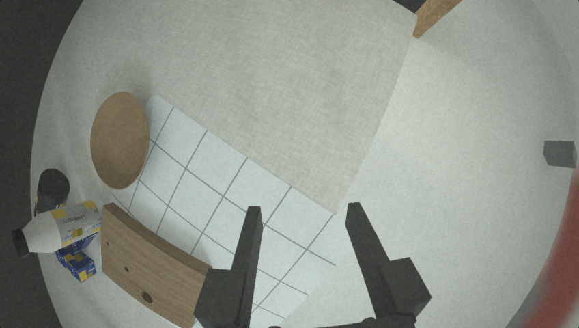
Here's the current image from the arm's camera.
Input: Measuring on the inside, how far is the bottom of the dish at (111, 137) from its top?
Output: 1.9 cm
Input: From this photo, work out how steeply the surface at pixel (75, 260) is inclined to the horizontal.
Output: 90 deg
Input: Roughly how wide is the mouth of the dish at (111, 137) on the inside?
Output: 11.1 cm
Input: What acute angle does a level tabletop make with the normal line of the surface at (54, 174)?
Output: 0 deg
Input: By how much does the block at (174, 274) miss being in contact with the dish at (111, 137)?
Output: 3.2 cm
